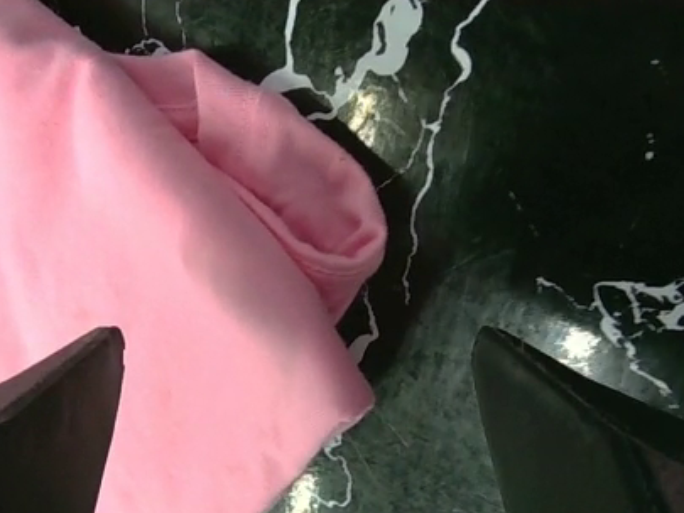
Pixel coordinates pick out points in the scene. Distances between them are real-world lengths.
How far is the spot at (309, 149) to the spot at (411, 14)?
about 0.041 m

Depth to the spot at (257, 27), please.
about 0.177 m

Which of the spot at (546, 61) and the spot at (244, 169) is at the front, depth-wise?
the spot at (546, 61)

Compute the norm of the vector from the spot at (590, 167) to the spot at (257, 27).
about 0.093 m

When you look at this picture and think about how far things are from the camera, which would you say is nearer, the spot at (284, 213) or the spot at (590, 167)?
the spot at (590, 167)

How far does the camera sit from the spot at (309, 149)?
about 0.172 m

Camera-to-spot at (411, 14) range?
about 0.158 m

